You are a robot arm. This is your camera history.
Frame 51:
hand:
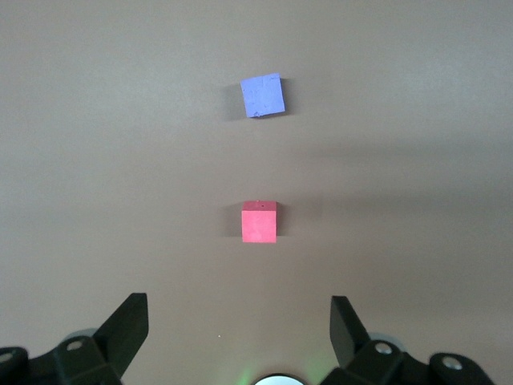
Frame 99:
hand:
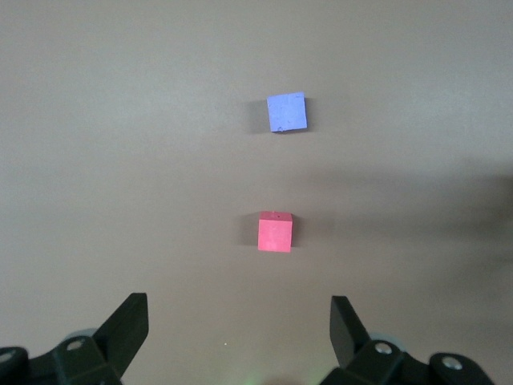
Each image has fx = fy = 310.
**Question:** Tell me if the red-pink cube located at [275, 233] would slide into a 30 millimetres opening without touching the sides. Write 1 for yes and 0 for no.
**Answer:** 0

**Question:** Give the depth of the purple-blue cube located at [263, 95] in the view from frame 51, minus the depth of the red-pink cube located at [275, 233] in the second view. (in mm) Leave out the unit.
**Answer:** -76

